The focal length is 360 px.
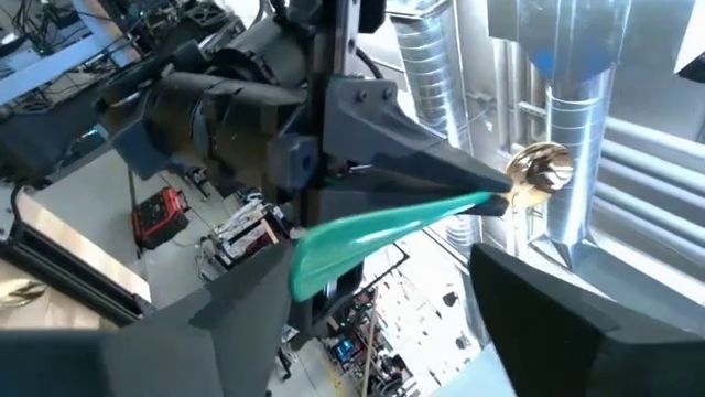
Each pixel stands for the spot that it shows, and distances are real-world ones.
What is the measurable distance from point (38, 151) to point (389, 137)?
0.486 meters

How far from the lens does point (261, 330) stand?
7.9 centimetres

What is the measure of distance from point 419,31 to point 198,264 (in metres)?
3.164

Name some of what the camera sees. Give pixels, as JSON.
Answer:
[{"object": "spoon", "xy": [541, 171]}]

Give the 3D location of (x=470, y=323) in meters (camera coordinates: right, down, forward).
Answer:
(1.661, 1.745, 4.911)

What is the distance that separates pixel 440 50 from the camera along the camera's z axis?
283.3 centimetres

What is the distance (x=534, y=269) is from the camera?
8.6 centimetres

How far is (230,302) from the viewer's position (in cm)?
6.7

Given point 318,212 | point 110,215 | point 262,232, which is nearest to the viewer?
point 318,212

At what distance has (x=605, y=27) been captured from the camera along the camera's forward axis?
1594mm

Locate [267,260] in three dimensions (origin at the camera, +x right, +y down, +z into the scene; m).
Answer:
(-0.020, 0.016, 0.088)

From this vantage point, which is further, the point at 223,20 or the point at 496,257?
the point at 223,20

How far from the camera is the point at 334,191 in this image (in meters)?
0.149

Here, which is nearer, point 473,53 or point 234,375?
point 234,375

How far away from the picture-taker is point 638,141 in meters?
2.065

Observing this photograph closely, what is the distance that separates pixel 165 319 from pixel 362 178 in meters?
0.106

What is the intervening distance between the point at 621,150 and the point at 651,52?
663mm

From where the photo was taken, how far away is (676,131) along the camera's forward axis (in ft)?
6.111
